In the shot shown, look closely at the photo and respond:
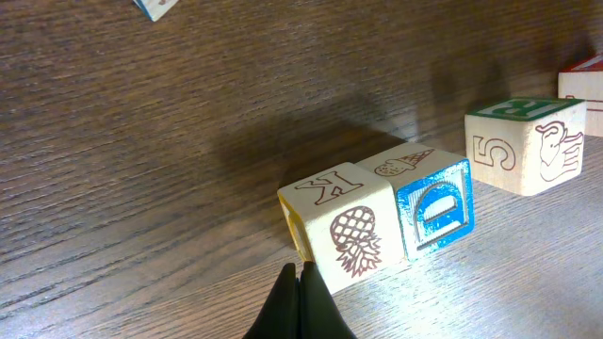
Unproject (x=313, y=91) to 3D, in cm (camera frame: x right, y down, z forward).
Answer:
(0.4, -2.8, 10.9)

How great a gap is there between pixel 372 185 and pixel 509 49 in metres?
0.098

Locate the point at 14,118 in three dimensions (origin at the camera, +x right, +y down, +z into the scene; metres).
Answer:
(-0.079, -0.014, 0.083)

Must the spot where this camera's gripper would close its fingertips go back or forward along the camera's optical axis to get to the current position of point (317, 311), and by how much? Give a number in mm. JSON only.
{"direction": "back", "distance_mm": 31}

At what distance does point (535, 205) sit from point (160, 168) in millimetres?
189

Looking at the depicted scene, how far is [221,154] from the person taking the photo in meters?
0.105

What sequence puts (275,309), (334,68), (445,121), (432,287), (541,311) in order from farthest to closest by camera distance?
(541,311), (432,287), (445,121), (334,68), (275,309)

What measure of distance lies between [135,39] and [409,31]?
95 millimetres

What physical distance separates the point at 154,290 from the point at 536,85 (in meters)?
0.188

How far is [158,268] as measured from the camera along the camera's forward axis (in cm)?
10.8

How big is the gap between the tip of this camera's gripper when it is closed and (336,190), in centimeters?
3.0

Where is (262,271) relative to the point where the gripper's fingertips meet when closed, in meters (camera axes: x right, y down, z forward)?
(-0.015, 0.007, 0.026)

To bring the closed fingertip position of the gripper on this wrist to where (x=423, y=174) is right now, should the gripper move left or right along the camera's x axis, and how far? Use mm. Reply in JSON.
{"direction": "right", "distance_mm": 40}

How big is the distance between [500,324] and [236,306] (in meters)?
0.166

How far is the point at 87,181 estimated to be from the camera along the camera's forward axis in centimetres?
9.3

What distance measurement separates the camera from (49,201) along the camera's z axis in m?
0.091

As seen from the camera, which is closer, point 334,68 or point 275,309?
point 275,309

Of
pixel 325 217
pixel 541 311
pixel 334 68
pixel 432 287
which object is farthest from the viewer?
pixel 541 311

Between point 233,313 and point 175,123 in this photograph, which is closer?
point 175,123

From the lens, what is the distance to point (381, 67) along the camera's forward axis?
11.6 centimetres

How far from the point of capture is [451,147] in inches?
5.40

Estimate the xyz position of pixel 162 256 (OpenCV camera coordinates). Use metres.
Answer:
(-0.049, 0.030, 0.107)

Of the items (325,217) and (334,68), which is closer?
(325,217)

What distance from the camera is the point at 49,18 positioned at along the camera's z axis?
3.17 inches

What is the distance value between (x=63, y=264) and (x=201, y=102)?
2.69 inches

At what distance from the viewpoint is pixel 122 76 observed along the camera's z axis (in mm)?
89

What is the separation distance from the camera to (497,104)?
0.437 ft
